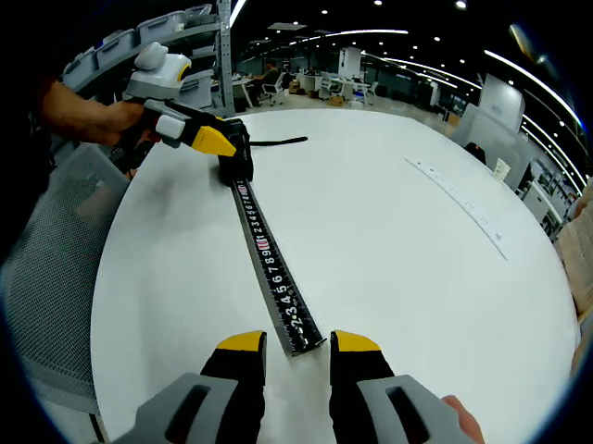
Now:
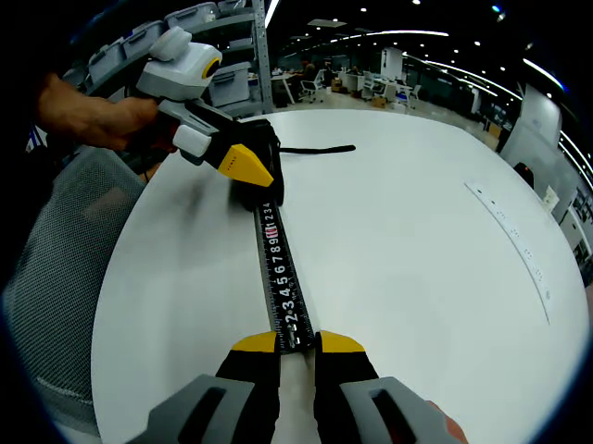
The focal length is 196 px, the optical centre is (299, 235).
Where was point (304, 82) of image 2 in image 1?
[265, 86]
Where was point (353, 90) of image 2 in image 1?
[310, 90]
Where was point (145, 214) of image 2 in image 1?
[135, 203]
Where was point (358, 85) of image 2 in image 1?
[315, 86]
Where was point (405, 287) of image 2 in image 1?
[353, 227]
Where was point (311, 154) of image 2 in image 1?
[272, 146]
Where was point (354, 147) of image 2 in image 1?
[307, 138]
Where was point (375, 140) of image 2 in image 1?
[327, 132]
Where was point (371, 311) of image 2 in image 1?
[328, 242]
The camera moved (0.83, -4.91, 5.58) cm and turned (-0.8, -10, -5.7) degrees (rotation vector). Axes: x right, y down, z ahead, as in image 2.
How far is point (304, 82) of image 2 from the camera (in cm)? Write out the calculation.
Same point in image 1: (265, 86)
Lens distortion: too large to triangulate
Depth ≈ 301.4 cm
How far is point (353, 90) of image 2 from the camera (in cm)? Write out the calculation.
Same point in image 1: (310, 90)
Lens distortion: too large to triangulate
Depth ≈ 369.1 cm
